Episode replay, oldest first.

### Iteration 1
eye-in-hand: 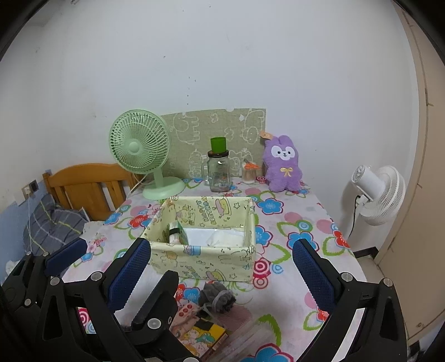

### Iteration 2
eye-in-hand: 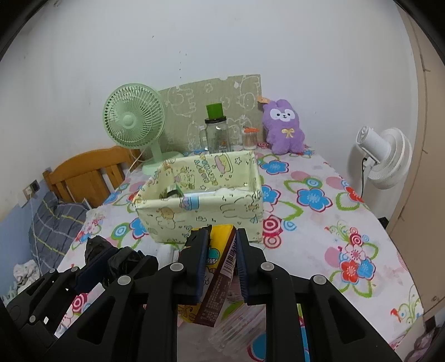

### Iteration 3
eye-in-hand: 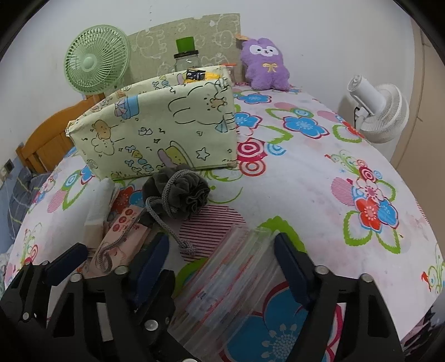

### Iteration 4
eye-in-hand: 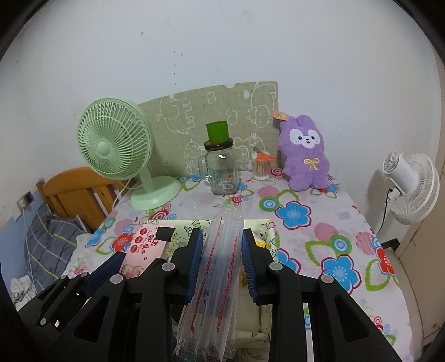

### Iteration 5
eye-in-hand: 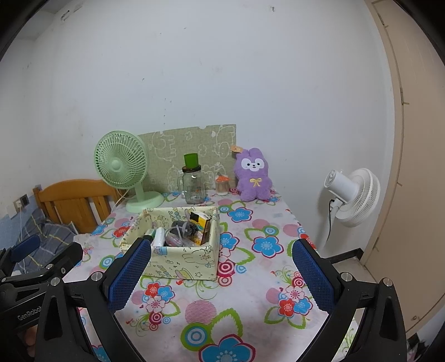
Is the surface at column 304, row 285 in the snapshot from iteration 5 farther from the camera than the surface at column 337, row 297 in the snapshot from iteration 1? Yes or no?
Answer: yes
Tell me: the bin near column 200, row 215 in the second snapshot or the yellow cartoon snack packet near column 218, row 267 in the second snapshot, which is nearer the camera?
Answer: the yellow cartoon snack packet
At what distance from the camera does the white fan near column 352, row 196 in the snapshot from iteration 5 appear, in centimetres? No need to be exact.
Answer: approx. 59 centimetres
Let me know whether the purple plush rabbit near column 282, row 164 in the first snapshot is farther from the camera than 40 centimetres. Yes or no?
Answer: yes
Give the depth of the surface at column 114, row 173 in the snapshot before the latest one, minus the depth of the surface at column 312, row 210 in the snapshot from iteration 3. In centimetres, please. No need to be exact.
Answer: 22 centimetres
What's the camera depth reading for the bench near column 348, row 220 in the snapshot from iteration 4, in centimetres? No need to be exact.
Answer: approx. 30 centimetres
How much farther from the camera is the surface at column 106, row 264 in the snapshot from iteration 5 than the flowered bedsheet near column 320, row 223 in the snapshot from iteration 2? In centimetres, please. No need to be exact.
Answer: 8 centimetres
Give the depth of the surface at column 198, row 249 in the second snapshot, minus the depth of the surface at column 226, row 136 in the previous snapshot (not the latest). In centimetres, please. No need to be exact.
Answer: -30 centimetres
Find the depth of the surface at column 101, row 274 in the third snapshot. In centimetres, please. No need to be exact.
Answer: approx. 10 centimetres
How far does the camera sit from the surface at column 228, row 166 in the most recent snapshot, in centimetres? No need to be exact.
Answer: approx. 75 centimetres
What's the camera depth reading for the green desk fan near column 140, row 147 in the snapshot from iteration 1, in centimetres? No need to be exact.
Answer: approx. 46 centimetres
